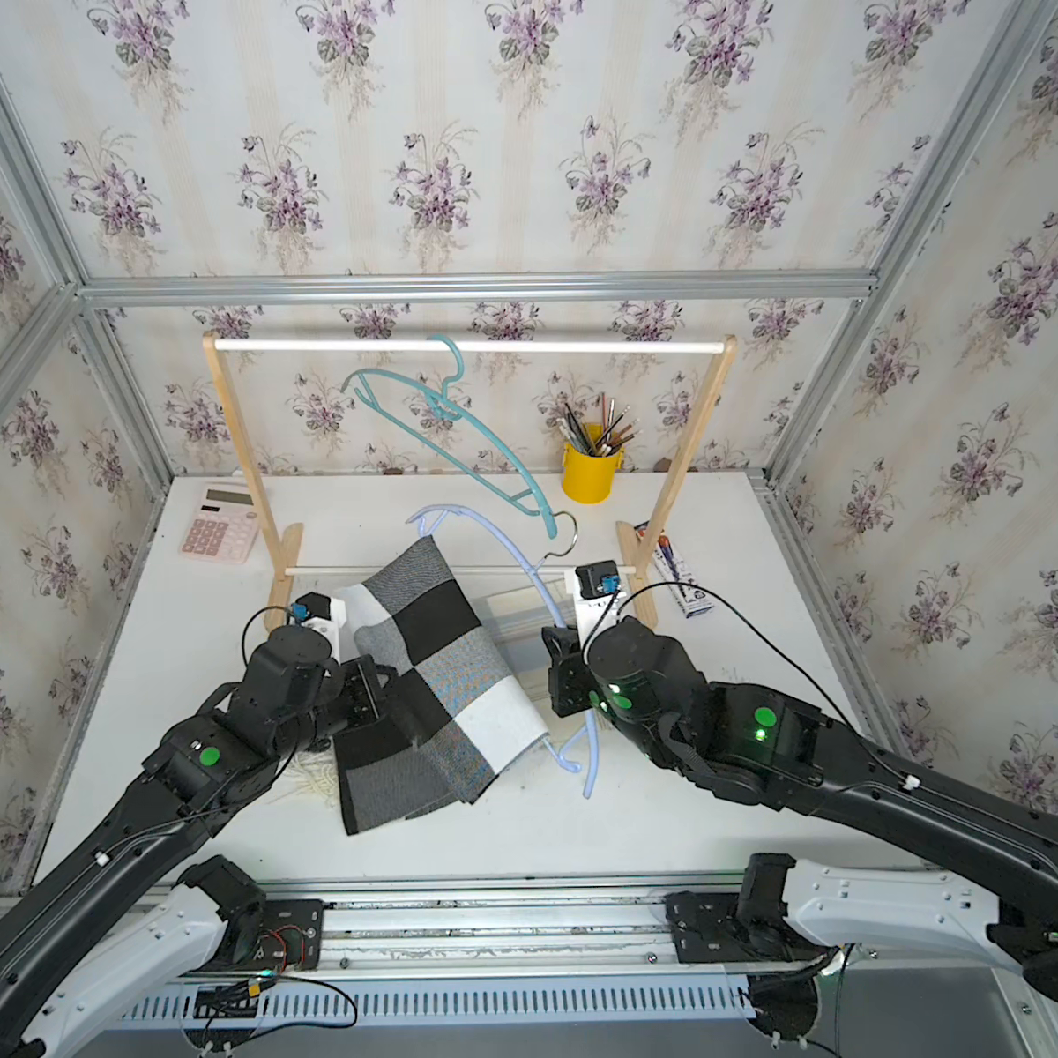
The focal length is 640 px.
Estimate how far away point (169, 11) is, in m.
0.73
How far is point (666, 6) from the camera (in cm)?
74.2
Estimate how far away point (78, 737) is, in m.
0.94
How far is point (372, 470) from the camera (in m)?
1.27
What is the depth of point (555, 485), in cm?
122.7
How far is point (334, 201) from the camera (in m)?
0.90
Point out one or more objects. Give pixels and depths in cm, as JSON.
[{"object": "teal clothes hanger", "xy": [516, 501], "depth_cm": 81.9}, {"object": "pink calculator", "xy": [221, 525], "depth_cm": 112.9}, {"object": "yellow pencil cup", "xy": [588, 479], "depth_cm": 116.7}, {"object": "pencils in cup", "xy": [614, 431], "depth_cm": 114.1}]
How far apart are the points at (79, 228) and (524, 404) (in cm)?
73.0
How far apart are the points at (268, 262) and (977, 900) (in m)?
1.08
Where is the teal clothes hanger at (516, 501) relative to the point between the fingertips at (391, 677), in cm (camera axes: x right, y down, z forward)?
15.3, -20.9, 7.0
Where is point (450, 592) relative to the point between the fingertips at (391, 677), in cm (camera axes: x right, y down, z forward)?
6.9, -9.4, 4.6
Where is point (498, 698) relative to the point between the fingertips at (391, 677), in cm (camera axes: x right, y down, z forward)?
12.3, 1.7, -2.9
